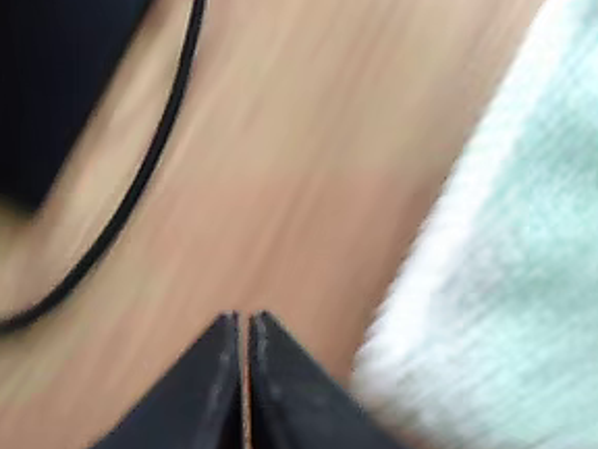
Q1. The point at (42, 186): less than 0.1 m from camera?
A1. nope

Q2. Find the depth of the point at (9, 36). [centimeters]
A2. 30.7 cm

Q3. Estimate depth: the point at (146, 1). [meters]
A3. 0.298 m

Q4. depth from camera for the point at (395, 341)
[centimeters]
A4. 23.3 cm

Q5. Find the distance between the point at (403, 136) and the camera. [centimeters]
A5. 26.5 cm

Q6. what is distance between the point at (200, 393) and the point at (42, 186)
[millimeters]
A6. 200 mm

